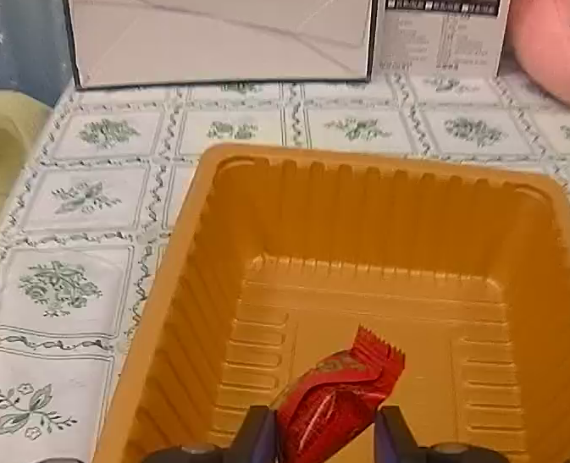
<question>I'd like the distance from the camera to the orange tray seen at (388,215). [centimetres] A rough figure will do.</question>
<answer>Close to 37 centimetres.</answer>
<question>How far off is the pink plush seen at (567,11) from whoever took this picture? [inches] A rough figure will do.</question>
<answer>22 inches.</answer>
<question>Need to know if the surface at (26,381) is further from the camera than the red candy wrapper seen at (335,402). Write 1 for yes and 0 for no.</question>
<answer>1</answer>
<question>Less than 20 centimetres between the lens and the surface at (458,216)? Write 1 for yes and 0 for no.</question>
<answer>0</answer>
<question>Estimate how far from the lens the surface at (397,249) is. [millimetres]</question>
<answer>377 millimetres from the camera.</answer>
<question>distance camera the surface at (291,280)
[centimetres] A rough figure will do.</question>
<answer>It's about 38 centimetres away.</answer>
